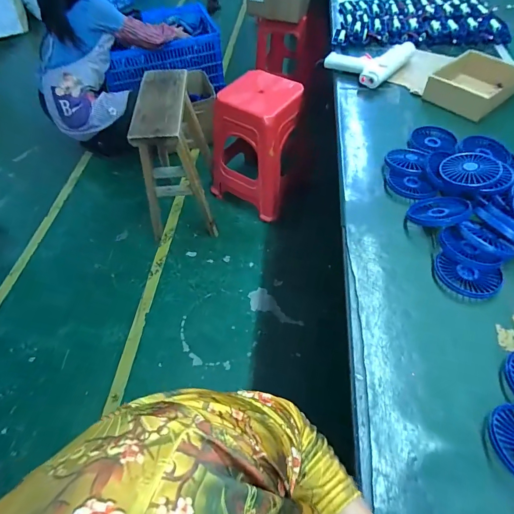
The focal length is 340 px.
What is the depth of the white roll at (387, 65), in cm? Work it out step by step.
Endpoints: (361, 84), (410, 42)
True size ≈ 15.3 cm
Apparent size = √((410 − 361)² + (84 − 42)²) = 65 px
Distance = focal length × true size ÷ apparent size = 340 × 15.3 ÷ 65 = 80.0 cm
